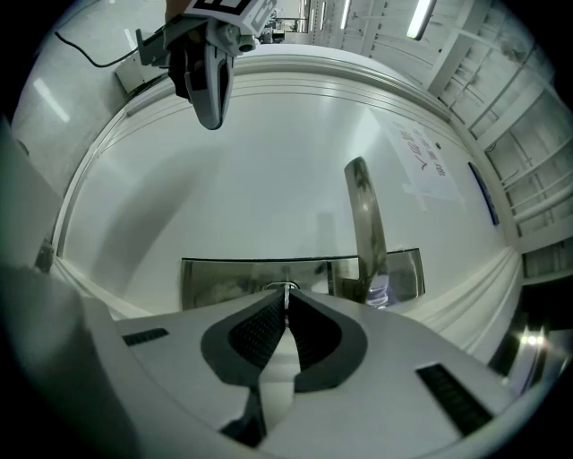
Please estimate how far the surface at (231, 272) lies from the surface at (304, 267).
~86 mm

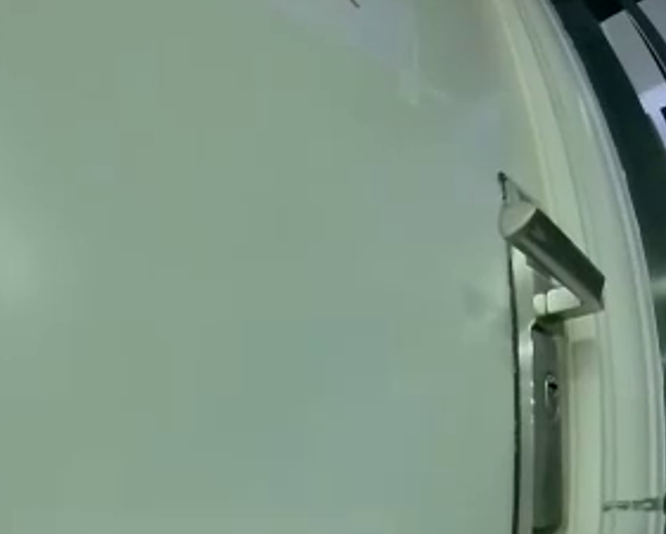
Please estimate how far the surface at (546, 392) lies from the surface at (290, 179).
~241 mm

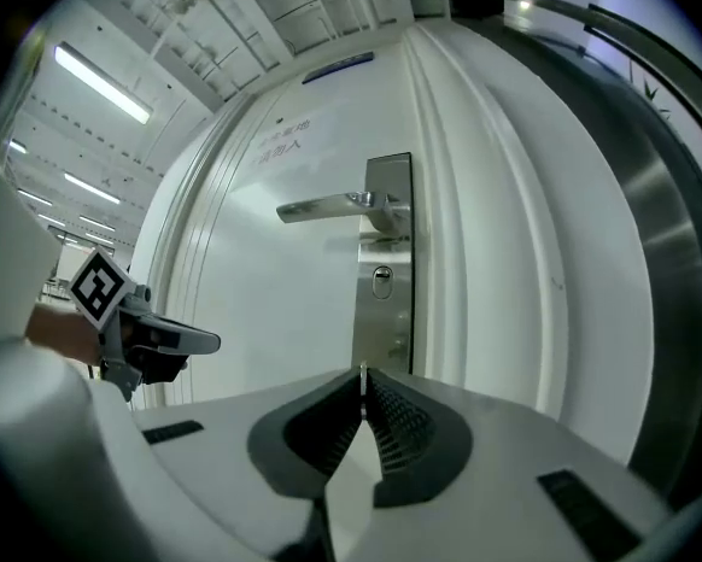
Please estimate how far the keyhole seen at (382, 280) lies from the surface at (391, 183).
~143 mm

